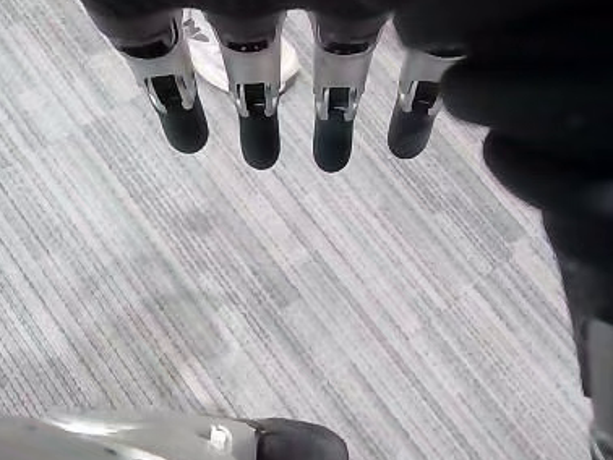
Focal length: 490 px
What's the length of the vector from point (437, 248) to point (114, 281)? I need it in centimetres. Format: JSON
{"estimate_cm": 39.2}
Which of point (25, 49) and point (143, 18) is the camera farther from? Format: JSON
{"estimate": "point (25, 49)"}
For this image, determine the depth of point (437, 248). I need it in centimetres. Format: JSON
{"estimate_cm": 62.1}
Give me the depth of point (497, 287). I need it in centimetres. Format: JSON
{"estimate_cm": 61.0}
